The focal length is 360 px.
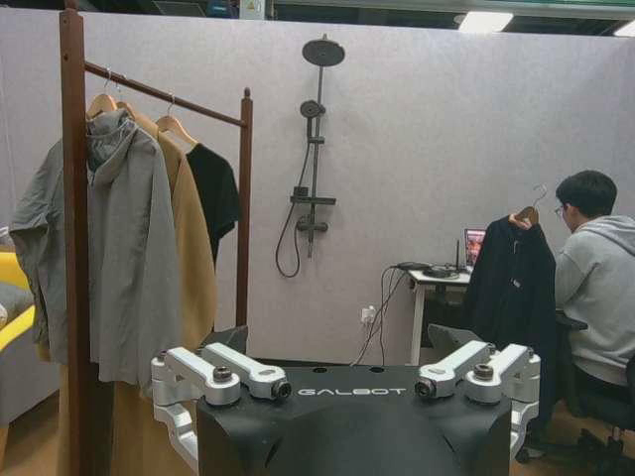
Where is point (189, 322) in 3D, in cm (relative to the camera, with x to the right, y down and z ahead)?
(-32.7, 23.7, 96.7)

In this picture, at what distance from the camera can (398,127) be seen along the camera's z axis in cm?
229.1

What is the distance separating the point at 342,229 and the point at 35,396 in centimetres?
185.1

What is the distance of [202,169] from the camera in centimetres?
114.7

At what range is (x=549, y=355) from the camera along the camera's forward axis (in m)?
1.364

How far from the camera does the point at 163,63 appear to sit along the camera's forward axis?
2.249 metres

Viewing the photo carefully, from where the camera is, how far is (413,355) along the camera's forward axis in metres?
2.173

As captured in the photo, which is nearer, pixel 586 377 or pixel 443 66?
pixel 586 377

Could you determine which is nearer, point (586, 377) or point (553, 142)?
point (586, 377)

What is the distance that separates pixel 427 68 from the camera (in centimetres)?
225.7

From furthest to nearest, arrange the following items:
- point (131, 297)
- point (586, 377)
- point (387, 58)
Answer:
point (387, 58)
point (586, 377)
point (131, 297)

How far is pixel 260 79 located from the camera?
2266mm

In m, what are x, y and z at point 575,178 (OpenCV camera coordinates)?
(1.119, -0.241, 1.499)

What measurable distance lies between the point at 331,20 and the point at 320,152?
2471 mm

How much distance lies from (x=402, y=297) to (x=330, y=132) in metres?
1.160

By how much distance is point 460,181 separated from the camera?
2.319 m

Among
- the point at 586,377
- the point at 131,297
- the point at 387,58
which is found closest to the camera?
the point at 131,297

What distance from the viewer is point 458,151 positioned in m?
2.302

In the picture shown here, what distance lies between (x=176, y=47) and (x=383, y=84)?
1.328m

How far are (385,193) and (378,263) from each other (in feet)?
1.495

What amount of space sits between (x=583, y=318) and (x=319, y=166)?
157.0cm

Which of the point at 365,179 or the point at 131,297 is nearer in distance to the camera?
the point at 131,297

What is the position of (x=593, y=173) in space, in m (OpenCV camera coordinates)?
(1.182, -0.259, 1.482)
